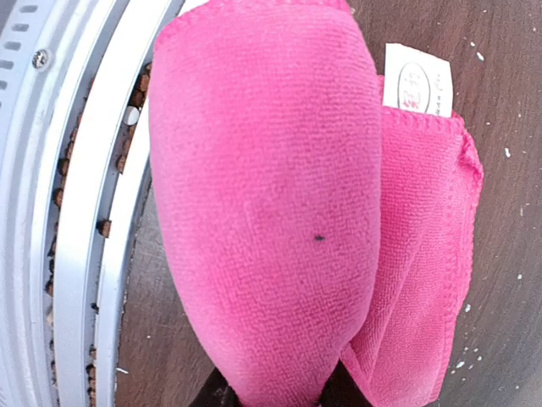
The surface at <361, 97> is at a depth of 0.064 meters.
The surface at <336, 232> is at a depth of 0.065 meters.
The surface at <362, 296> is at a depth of 0.070 meters.
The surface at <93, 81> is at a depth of 0.103 meters.
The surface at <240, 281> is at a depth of 0.063 meters.
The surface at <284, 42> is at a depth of 0.058 meters.
